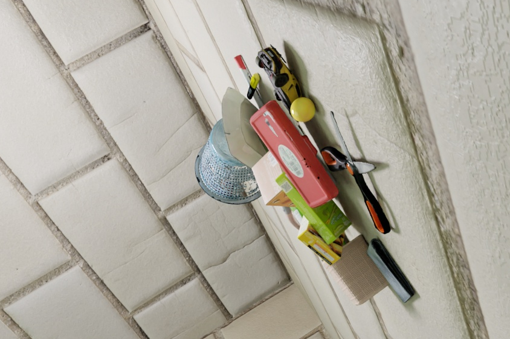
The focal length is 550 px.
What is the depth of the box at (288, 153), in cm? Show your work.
Endpoints: (261, 106), (329, 201)
Actual size ~ 20.7 cm
Size in the image = sqrt((329 - 261)**2 + (201 - 106)**2) = 117 px
Distance = focal length * actual size / size in the image = 550 * 20.7 / 117 = 97.3 cm
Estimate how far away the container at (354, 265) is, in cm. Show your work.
Endpoints: (344, 246), (377, 294)
Actual size ~ 11.6 cm
Size in the image = sqrt((377 - 344)**2 + (294 - 246)**2) = 58 px
Distance = focal length * actual size / size in the image = 550 * 11.6 / 58 = 110.0 cm
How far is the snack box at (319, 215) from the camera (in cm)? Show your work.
Endpoints: (282, 172), (340, 235)
Actual size ~ 16.2 cm
Size in the image = sqrt((340 - 282)**2 + (235 - 172)**2) = 86 px
Distance = focal length * actual size / size in the image = 550 * 16.2 / 86 = 103.6 cm
